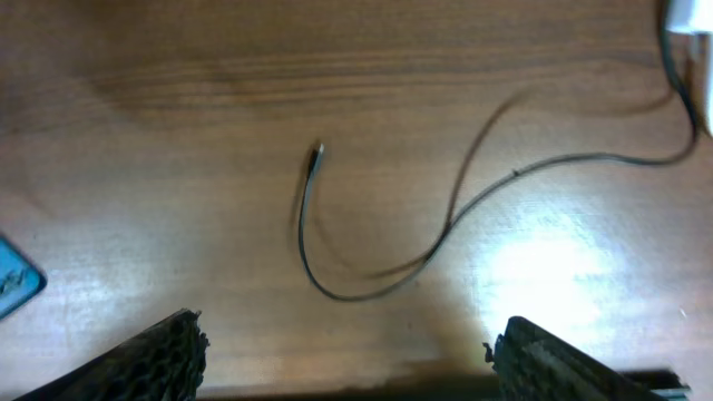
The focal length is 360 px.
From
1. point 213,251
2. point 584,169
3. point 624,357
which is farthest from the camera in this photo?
point 624,357

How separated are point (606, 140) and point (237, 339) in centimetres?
40.0

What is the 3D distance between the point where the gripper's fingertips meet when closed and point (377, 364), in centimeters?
32.5

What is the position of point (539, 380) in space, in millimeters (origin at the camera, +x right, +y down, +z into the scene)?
(40, 39, 77)

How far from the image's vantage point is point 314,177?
1.064 ft

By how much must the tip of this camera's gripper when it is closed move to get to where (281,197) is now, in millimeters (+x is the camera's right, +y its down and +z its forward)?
(-65, -36, 236)

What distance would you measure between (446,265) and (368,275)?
0.08 m

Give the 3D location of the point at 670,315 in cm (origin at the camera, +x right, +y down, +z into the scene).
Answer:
(31.7, 11.7, 35.8)

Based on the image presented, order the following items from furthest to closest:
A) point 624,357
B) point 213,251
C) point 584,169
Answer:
point 624,357, point 213,251, point 584,169

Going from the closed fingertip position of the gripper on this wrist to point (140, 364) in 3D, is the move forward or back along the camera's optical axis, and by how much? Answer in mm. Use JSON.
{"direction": "back", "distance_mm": 26}

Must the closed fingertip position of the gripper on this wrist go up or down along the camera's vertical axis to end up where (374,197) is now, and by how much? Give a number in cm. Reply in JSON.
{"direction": "up", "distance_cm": 3.6}

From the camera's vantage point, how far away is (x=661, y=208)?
32.5cm

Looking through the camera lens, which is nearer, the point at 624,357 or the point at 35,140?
the point at 35,140

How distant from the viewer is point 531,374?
0.08 metres

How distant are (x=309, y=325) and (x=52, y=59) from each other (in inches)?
12.96

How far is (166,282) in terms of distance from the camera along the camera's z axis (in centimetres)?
36.1

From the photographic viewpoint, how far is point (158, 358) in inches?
2.95

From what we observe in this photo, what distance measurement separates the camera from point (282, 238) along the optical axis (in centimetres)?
34.3

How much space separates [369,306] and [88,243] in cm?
28.3

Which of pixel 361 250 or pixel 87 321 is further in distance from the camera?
pixel 87 321

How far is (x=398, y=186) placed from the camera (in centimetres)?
32.5

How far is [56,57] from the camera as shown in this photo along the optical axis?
0.977 feet

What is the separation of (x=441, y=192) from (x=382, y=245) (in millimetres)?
74

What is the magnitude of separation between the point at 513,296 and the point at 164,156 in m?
0.35

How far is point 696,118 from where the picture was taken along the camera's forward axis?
30.0 cm

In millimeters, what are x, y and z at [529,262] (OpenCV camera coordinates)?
(169, 60, 344)

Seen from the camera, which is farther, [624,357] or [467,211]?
[624,357]
